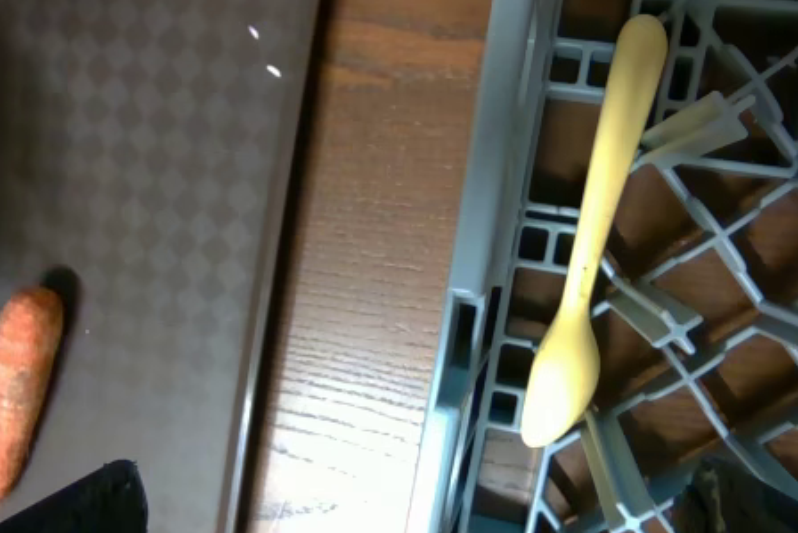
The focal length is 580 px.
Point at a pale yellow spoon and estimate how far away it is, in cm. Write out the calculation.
Pixel: (565, 364)
Opposite edges: (547, 443), (653, 18)
Size in the image = sqrt((653 - 547)^2 + (443 - 18)^2) = 438 px
Real size ≈ 15.3 cm
Depth = focal length * real size / size in the image = 580 * 15.3 / 438 = 20.3 cm
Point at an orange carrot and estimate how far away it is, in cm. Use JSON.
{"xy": [27, 332], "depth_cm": 26.3}
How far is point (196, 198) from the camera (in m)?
0.263
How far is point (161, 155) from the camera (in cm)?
26.3
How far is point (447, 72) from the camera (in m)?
0.236
